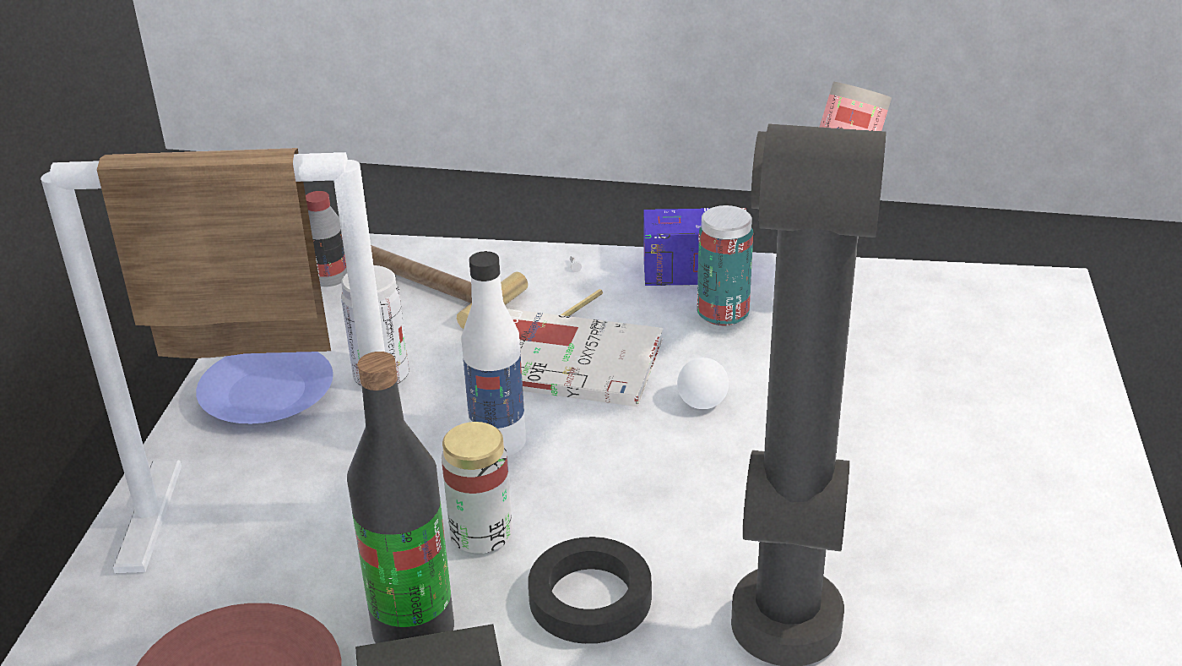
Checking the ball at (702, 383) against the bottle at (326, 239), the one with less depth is the ball.
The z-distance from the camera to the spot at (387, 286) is 1.49 metres.
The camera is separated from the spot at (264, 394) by 1.55 metres.
